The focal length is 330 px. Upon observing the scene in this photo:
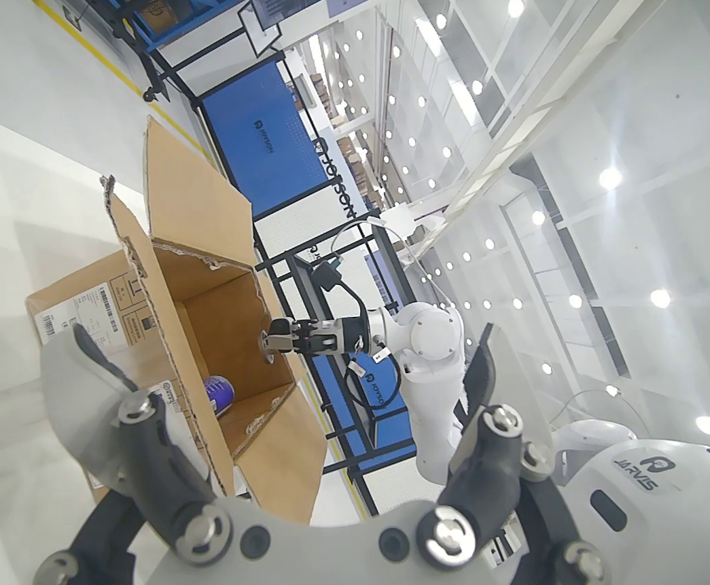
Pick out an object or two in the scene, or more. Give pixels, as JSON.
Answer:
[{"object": "box", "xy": [196, 289]}]

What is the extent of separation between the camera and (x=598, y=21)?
304.5 centimetres

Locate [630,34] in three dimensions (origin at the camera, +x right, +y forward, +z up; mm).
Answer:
(2635, 3147, 2472)

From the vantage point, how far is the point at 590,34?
10.426ft

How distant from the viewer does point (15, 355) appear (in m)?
0.268

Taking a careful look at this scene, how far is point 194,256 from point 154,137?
140 millimetres

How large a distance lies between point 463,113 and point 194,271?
539.1 centimetres

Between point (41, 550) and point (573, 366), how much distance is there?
6434 mm

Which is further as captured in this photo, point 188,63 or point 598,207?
point 598,207

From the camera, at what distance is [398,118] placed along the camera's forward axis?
5751mm

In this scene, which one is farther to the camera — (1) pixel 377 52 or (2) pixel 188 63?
(1) pixel 377 52

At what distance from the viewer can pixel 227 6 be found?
2639 mm

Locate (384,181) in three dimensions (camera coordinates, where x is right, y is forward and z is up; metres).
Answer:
(0.524, 5.959, 1.967)

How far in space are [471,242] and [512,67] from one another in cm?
273.0

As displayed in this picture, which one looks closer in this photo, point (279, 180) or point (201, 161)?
point (201, 161)

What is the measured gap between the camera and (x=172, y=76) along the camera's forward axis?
2.959 m

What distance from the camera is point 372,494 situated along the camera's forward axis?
316.1 centimetres

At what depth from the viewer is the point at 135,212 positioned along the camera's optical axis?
0.559 m
